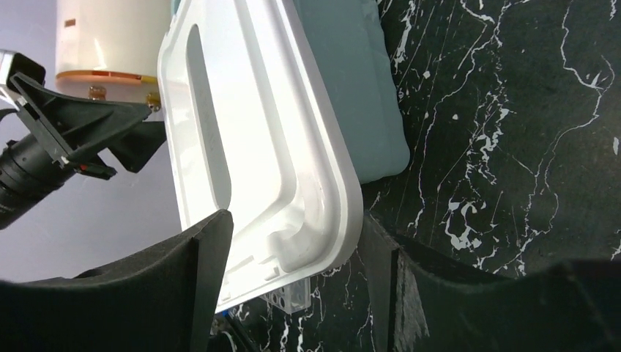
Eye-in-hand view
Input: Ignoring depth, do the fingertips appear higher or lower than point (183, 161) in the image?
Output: lower
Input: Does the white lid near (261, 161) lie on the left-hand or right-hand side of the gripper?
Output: left
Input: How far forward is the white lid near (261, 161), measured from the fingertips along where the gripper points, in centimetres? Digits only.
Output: 4.5
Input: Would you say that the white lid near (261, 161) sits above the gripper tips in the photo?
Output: yes
